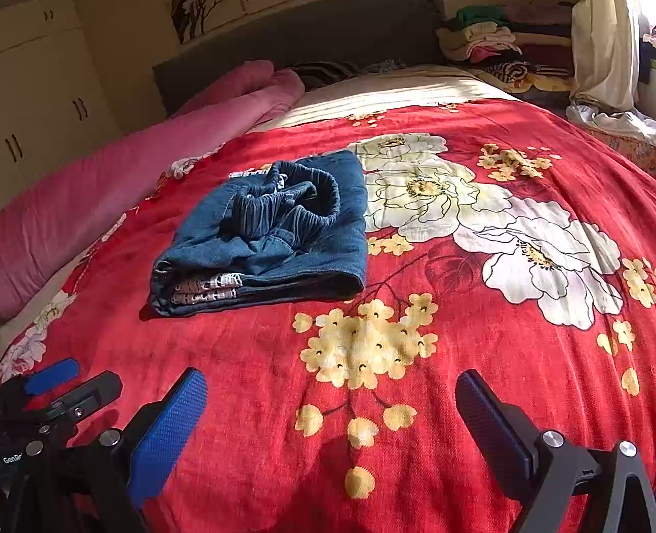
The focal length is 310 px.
How much further from the camera does the surface at (x=474, y=154) appear to be than the surface at (x=336, y=234)?
=> roughly 11 cm
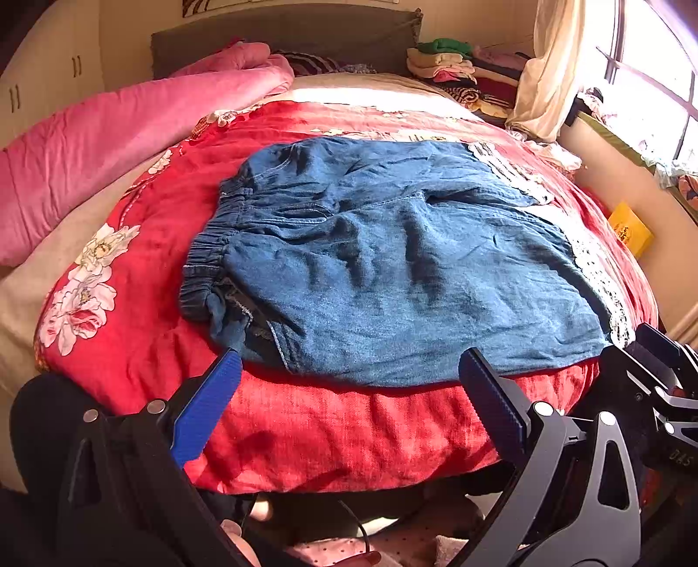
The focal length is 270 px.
How much further from the camera does the surface at (x=483, y=298) appear to be than the surface at (x=427, y=446)?
=> roughly 4 cm
